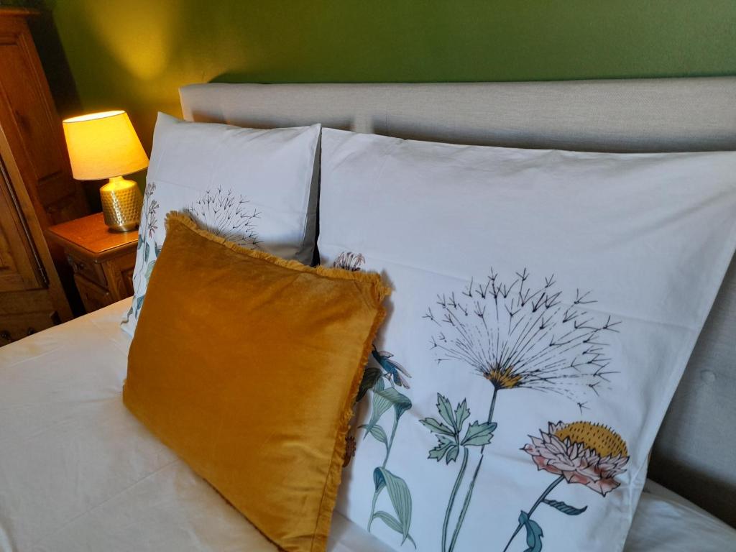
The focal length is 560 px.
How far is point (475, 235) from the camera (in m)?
1.020
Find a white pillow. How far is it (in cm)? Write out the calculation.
Pixel: (230, 190)
Opposite edges: (141, 215), (313, 166)
Size in pixels = √((313 − 141)² + (215 − 166)²) = 179 px
Actual size ≈ 48.0 cm
Depth = focal length × actual size ÷ size in pixels = 560 × 48.0 ÷ 179 = 150.2 cm
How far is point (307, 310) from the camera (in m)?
1.109
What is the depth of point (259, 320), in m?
1.147
